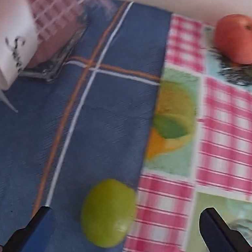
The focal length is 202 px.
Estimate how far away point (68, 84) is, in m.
0.19
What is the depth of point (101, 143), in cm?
17.7
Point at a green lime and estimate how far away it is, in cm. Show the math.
Pixel: (109, 212)
Endpoints: (83, 202), (131, 223)
Size in pixels = √((131 - 83)² + (223 - 202)²) = 52 px
Physical size ≈ 3.6 cm
Distance from the camera = focal length × physical size / size in pixels = 202 × 3.6 / 52 = 14.0 cm
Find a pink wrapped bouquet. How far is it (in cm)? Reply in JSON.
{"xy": [17, 3], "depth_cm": 6.8}
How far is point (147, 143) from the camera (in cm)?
17.9
